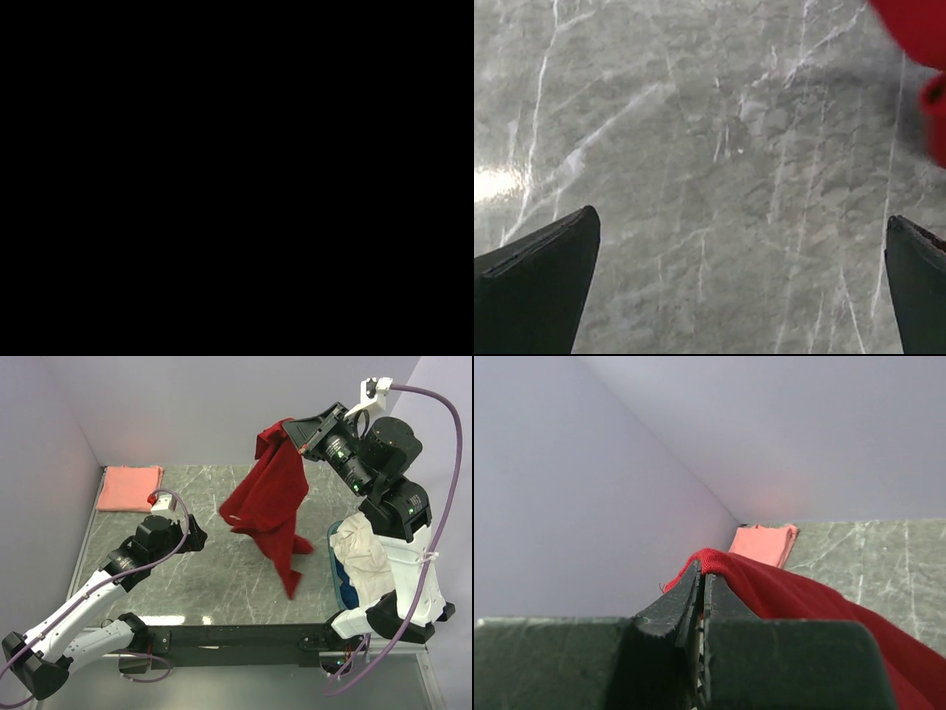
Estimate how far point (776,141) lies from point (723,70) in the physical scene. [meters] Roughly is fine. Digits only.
0.07
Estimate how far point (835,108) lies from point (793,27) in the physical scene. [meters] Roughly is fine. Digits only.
0.08
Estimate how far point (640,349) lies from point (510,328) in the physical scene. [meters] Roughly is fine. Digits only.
0.26
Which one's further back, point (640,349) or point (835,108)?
point (835,108)
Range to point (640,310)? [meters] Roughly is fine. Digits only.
0.35
